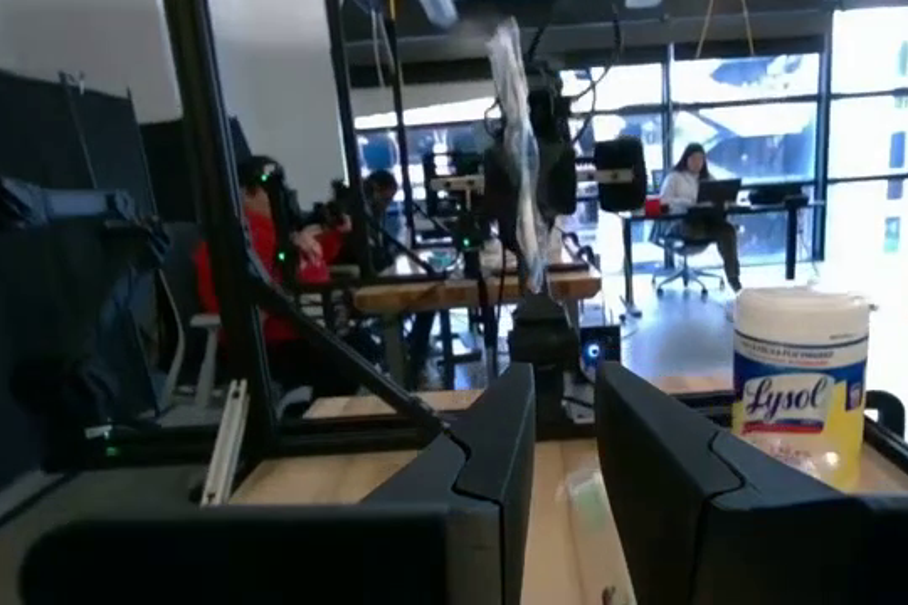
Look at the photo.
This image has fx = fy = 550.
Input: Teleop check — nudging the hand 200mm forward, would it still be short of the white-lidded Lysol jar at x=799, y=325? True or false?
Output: True
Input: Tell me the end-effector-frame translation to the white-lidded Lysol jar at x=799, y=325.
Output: 209mm right, 117mm down, 300mm forward
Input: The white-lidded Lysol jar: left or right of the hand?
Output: right
